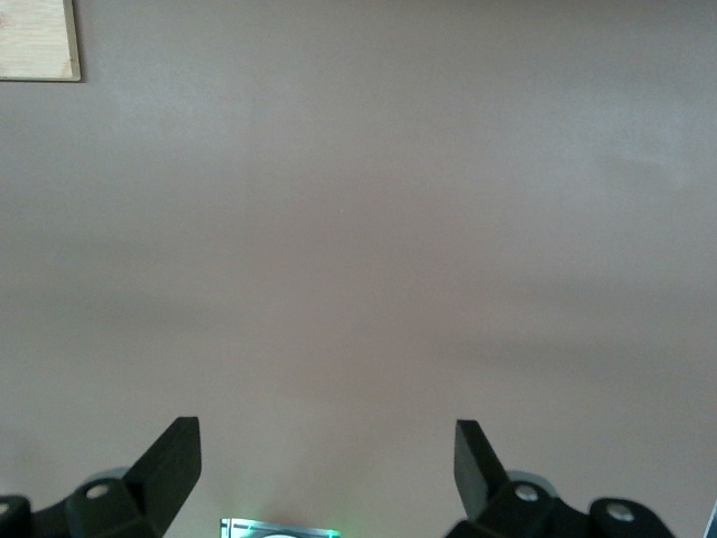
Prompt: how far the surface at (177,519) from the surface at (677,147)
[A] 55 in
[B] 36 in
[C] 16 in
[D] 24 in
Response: [B]

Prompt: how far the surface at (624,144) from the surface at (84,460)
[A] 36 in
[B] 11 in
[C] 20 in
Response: [A]

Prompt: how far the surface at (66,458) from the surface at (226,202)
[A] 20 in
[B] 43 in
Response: [A]

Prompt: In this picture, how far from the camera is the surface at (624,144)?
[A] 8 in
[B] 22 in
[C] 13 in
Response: [B]

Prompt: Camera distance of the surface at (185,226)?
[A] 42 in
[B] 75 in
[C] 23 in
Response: [C]

